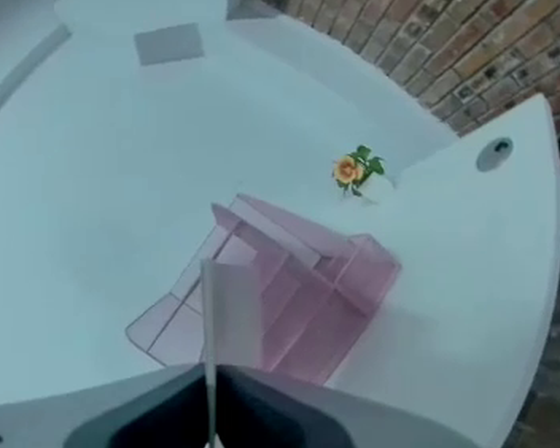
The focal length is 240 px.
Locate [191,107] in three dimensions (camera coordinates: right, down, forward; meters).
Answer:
(-0.269, -0.385, 0.707)

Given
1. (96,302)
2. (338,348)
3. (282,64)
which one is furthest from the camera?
(282,64)

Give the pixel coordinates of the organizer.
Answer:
(295, 307)

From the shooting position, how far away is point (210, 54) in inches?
29.16

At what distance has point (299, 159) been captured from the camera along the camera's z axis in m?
0.756

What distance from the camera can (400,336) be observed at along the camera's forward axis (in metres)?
0.276

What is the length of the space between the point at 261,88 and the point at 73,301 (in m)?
0.900

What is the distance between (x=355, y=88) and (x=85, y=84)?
91.4 centimetres

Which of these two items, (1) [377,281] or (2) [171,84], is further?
(2) [171,84]

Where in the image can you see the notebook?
[229,296]

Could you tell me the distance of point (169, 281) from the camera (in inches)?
23.44

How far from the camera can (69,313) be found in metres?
0.493

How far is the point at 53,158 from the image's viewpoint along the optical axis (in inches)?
22.07

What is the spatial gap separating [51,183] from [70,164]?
3.51 inches

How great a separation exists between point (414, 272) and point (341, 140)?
1.843 feet

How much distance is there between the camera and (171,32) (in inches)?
24.34

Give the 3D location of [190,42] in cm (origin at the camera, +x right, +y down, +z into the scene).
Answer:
(-27.1, -62.7, 68.1)

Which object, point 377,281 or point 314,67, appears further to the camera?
point 314,67

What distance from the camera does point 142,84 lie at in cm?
68.3
